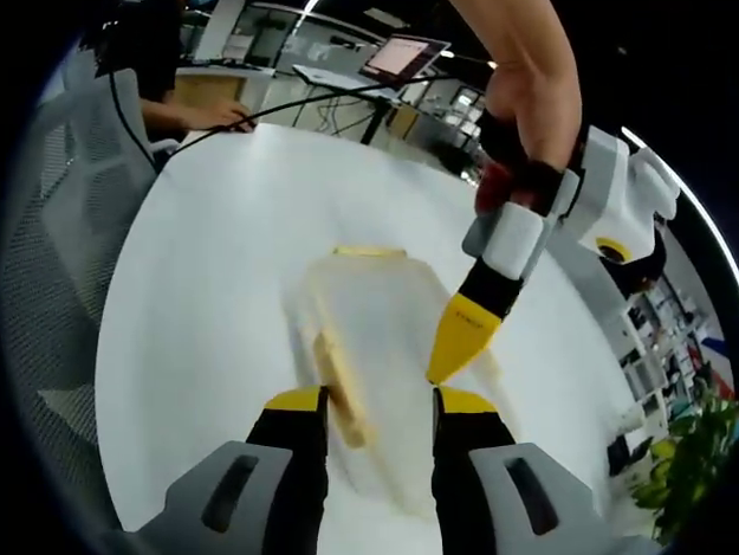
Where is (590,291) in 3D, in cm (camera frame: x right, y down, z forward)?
(86.1, 5.4, 69.2)

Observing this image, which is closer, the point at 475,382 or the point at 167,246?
the point at 167,246

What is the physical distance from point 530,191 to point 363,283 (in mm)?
189

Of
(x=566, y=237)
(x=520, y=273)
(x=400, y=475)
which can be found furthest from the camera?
(x=566, y=237)

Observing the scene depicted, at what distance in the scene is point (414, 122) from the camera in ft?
13.893

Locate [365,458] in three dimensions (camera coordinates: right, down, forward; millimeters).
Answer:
(-4, 128, 143)

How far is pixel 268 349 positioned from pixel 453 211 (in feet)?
1.652

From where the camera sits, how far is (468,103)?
14.665ft

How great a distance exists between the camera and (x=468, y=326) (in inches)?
4.26

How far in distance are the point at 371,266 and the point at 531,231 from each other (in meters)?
0.203

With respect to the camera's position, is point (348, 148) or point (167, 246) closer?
point (167, 246)

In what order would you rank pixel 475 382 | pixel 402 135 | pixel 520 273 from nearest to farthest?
1. pixel 520 273
2. pixel 475 382
3. pixel 402 135

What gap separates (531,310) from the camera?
1.307 feet

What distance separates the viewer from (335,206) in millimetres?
339

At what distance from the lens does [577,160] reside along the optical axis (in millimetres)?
87

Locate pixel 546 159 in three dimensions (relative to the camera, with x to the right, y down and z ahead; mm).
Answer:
(90, -61, 94)

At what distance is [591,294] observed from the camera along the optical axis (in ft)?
2.251

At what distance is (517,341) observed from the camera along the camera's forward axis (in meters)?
0.313

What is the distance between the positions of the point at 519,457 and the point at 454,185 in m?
0.813

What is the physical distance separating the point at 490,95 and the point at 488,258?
11.6 centimetres

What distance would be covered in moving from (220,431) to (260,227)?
0.204m

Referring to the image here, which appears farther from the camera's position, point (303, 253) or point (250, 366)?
point (303, 253)

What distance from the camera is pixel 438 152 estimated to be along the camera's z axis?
4624 millimetres
